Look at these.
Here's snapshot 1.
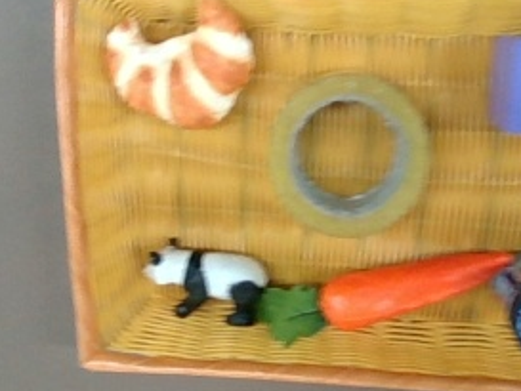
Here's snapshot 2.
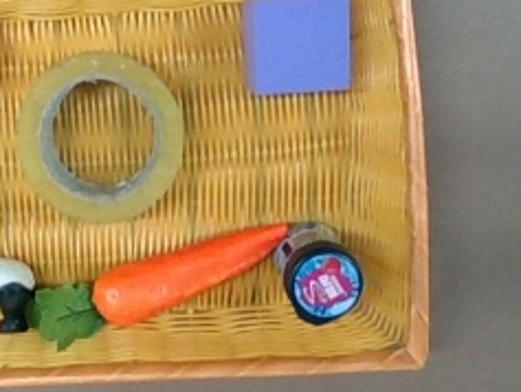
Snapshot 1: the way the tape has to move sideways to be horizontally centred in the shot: left.
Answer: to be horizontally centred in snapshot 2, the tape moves right.
